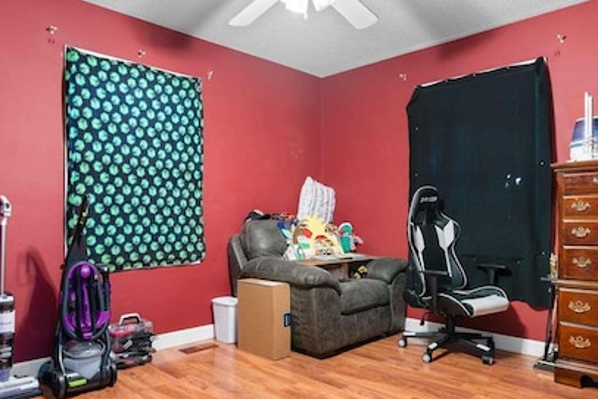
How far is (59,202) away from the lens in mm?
3082

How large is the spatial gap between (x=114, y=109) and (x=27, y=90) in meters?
0.55

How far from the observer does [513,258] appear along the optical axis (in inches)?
138

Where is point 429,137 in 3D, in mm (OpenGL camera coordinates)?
(1135, 535, -4038)

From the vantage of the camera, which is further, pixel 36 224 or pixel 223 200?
pixel 223 200

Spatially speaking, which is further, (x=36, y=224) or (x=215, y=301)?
(x=215, y=301)

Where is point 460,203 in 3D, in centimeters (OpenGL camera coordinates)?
(133, -4, -382)

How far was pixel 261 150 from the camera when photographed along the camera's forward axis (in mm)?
4357

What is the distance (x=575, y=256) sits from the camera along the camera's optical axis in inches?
112

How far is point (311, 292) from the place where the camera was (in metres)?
3.30

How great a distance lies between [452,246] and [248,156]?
1.96m

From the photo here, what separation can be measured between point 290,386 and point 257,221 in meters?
1.60

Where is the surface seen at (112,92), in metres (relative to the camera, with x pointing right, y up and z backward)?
(-1.34, 0.77, -3.30)

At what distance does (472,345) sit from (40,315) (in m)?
3.00

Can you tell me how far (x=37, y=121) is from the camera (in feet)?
9.86

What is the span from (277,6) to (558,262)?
2.57 m

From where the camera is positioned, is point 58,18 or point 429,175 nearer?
point 58,18

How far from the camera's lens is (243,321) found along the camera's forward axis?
3528mm

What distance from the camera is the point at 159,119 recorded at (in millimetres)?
3567

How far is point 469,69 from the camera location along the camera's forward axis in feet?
12.7

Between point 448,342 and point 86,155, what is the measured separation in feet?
9.72
